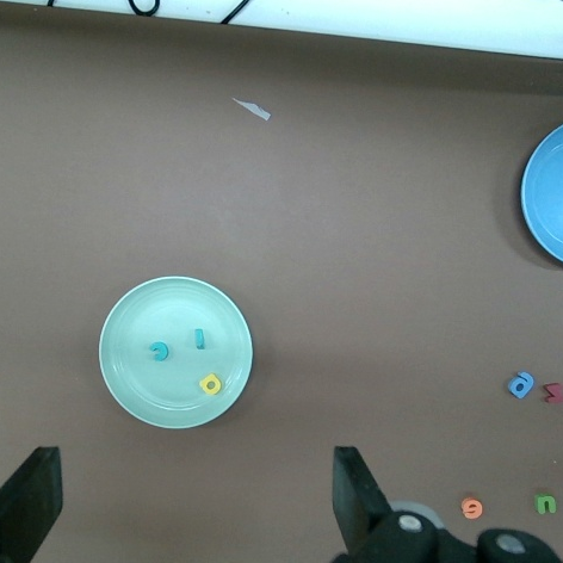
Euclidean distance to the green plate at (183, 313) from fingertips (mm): 449
